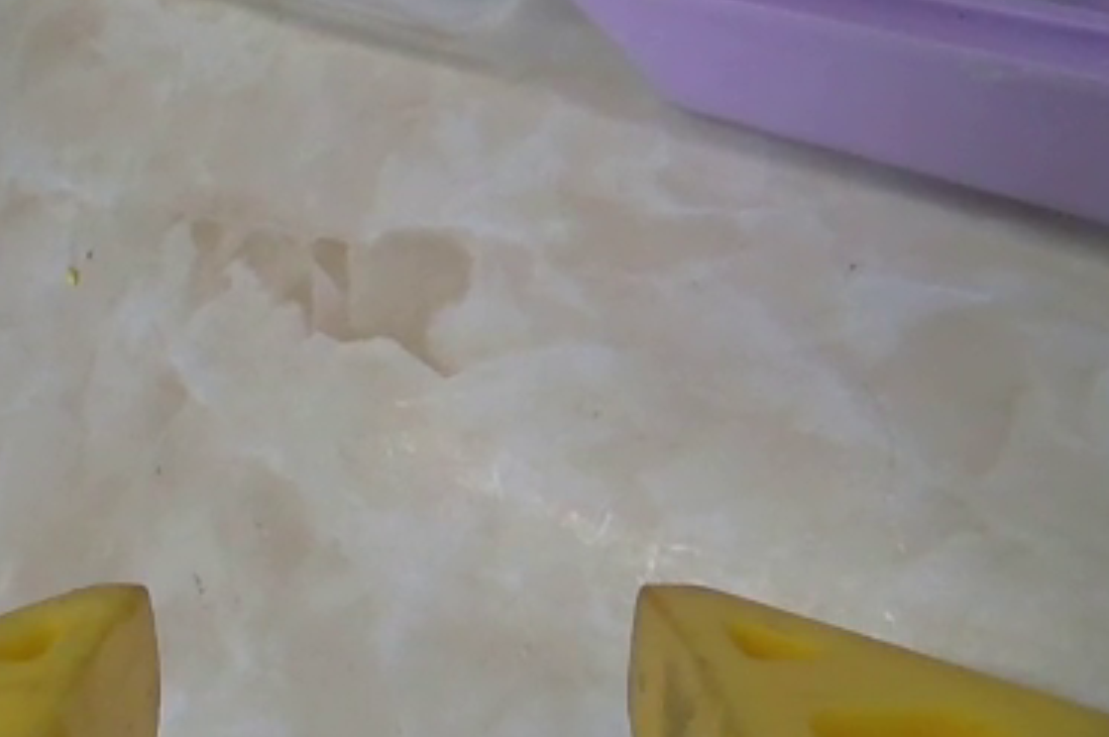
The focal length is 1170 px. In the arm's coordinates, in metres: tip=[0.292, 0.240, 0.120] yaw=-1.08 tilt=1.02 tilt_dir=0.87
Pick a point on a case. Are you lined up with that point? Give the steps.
Case: at (923, 46)
Spot straight below the gripper: (759, 708)
Offset right in the image ≈ 0.046 m
Offset up in the image ≈ 0.064 m
Image right, in the arm's axes = (cos(yaw), sin(yaw)) = (cos(-1.08), sin(-1.08)) = (0.471, -0.882)
Image up, in the arm's axes = (-sin(yaw), cos(yaw)) = (0.882, 0.471)
Move = offset right * image right + offset up * image up = 0.046 * (0.471, -0.882) + 0.064 * (0.882, 0.471) = (0.078, -0.010) m
New position = tip + move = (0.292, 0.240) + (0.078, -0.010) = (0.370, 0.230) m
Distance to move = sqrt(0.078^2 + (-0.010)^2) = 0.079 m
Lined up (within 0.02 m)? 0.079 >= 0.02, so no
